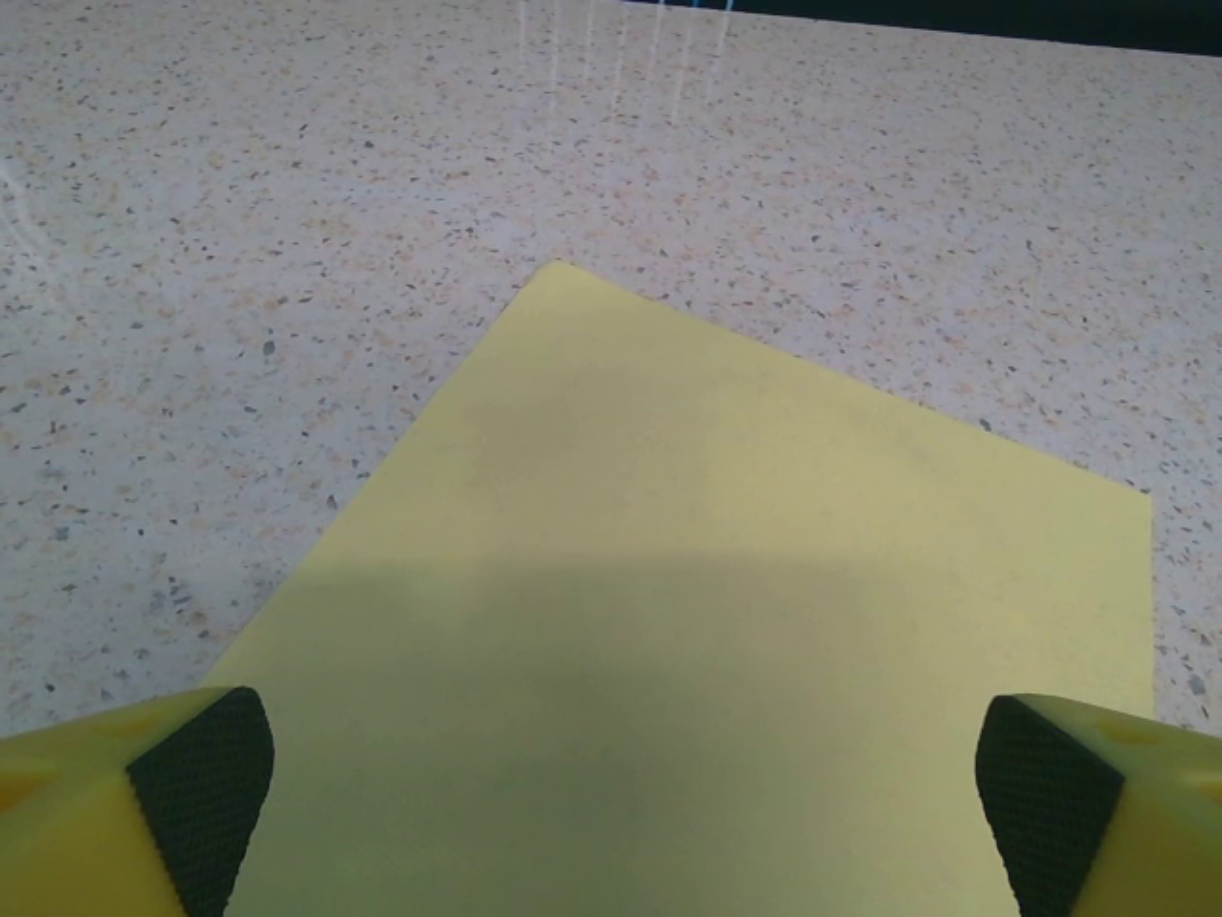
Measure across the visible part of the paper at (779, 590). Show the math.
Real size ≈ 21.9 cm
Edge pixels: (281, 590), (1148, 590)
Apparent size = 1148 - 281 = 867 px
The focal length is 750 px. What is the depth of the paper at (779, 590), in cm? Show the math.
Depth = focal length * real size / apparent size = 750 * 21.9 / 867 = 18.9 cm
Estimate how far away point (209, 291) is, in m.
0.222
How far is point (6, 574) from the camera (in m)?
0.165
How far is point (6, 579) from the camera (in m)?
0.164
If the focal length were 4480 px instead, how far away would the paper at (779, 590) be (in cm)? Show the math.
Depth = focal length * real size / apparent size = 4480 * 21.9 / 867 = 113.2 cm
